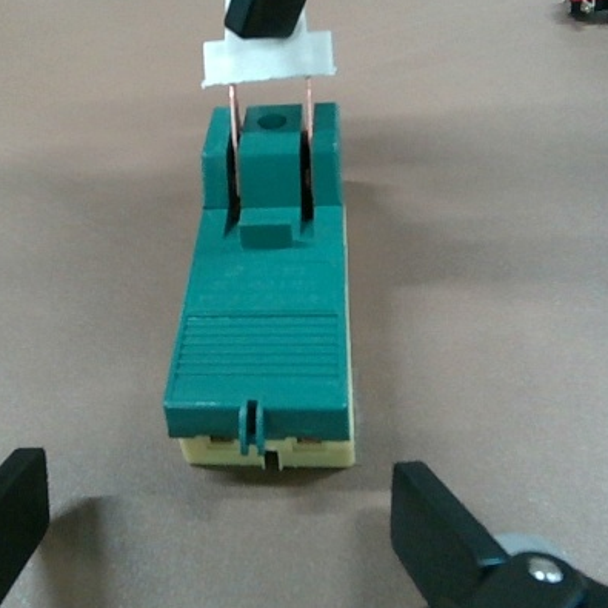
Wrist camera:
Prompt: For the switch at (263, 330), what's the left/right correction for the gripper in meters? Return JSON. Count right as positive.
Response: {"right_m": 0.011}

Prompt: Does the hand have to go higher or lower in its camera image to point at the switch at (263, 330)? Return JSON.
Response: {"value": "up"}

